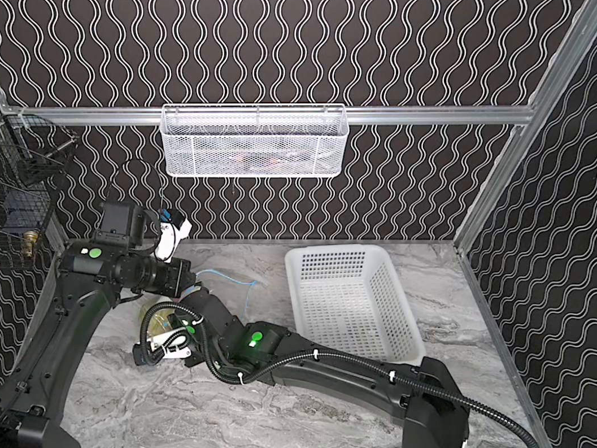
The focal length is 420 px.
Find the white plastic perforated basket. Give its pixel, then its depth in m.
(349, 299), 1.096 m
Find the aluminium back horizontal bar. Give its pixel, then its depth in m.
(10, 114), 0.925 m
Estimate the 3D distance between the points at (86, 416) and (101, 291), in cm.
49.2
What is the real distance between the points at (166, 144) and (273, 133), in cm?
36.0
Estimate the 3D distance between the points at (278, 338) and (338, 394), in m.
0.114
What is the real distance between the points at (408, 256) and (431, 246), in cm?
8.2
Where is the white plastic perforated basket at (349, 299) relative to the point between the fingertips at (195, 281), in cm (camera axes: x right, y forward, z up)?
36.9, 30.2, -4.3
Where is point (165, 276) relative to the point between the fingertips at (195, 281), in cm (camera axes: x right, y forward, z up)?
-3.8, -10.3, 0.7
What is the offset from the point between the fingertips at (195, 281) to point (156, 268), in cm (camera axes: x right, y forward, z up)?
-4.9, -11.7, 2.0
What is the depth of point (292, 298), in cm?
96.9
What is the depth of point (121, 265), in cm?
56.0
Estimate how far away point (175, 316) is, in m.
0.614
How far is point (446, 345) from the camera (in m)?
1.014
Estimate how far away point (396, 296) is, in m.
0.996
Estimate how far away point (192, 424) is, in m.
0.894
